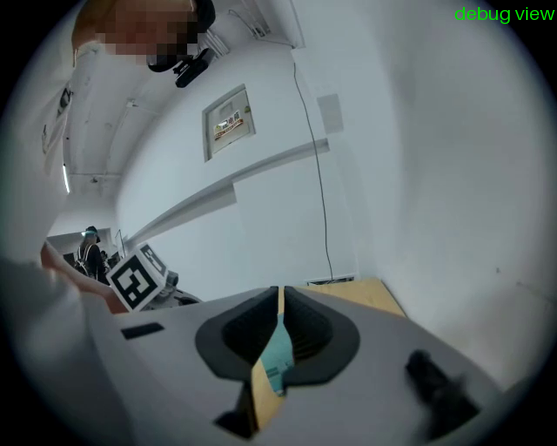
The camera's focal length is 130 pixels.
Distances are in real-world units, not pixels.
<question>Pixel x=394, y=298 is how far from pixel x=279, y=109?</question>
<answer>115.0 centimetres</answer>
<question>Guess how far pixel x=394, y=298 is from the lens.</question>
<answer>37.6 centimetres</answer>
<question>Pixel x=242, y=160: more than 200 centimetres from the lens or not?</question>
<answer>No</answer>
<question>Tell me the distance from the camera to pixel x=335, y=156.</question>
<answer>63.4 centimetres</answer>
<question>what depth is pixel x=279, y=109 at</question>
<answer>68.4 centimetres</answer>
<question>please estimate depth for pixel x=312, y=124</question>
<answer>63.8 centimetres</answer>
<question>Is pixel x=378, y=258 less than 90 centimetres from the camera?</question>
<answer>Yes</answer>
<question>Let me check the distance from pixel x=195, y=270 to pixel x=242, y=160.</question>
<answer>131.2 centimetres</answer>
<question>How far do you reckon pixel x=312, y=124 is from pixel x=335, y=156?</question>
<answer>23.4 centimetres</answer>
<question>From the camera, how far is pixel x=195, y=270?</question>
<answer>130.9 centimetres</answer>
